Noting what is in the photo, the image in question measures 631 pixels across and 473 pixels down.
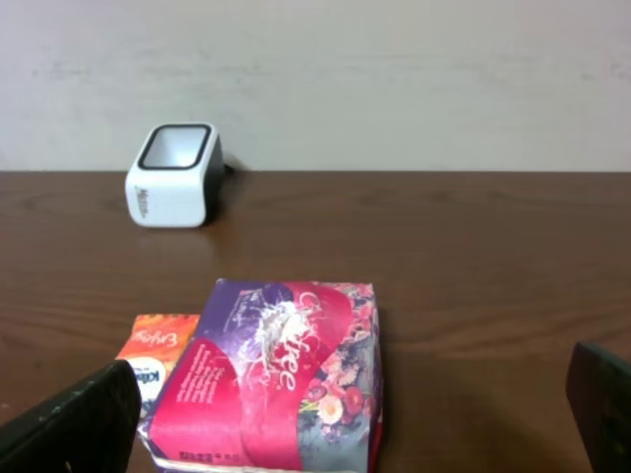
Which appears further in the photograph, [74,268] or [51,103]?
[51,103]

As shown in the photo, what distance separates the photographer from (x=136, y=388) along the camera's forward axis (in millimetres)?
99

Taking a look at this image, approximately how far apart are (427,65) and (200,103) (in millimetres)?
296

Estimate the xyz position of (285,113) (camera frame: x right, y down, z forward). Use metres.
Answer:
(-0.038, -0.161, 0.563)

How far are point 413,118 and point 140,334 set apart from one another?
16.19 inches

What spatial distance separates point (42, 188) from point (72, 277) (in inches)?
10.01

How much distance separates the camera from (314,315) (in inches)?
10.62

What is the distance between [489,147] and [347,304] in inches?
14.83

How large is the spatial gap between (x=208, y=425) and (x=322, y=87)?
0.43 m

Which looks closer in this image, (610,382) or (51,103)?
(610,382)

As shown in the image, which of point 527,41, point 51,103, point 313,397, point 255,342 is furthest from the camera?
point 51,103

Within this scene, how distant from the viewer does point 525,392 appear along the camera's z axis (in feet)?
0.92

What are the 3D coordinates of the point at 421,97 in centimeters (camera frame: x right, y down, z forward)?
(13.4, -17.5, 52.9)

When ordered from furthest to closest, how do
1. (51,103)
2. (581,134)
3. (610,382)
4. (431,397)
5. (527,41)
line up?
(51,103), (581,134), (527,41), (431,397), (610,382)

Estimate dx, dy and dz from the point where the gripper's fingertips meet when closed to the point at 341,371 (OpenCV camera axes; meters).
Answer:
(0.009, 0.040, 0.141)

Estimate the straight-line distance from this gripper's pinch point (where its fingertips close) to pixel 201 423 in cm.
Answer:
14.9

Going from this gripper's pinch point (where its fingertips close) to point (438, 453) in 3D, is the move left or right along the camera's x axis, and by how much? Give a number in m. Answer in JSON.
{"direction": "right", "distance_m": 0.067}

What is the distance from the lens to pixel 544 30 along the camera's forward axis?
0.47 metres

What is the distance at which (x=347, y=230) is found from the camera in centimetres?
46.9

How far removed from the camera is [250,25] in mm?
511

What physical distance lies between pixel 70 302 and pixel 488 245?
40.1 cm

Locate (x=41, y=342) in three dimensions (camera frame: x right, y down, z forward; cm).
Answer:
(-21.6, 8.4, 34.9)

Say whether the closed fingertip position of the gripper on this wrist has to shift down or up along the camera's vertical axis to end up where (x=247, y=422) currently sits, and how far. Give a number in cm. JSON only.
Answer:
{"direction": "down", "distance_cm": 5.9}

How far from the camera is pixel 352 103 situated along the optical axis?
0.54 metres

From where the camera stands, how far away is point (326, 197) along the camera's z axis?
0.54 m

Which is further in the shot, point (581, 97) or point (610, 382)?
point (581, 97)

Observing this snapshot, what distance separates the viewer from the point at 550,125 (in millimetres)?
526
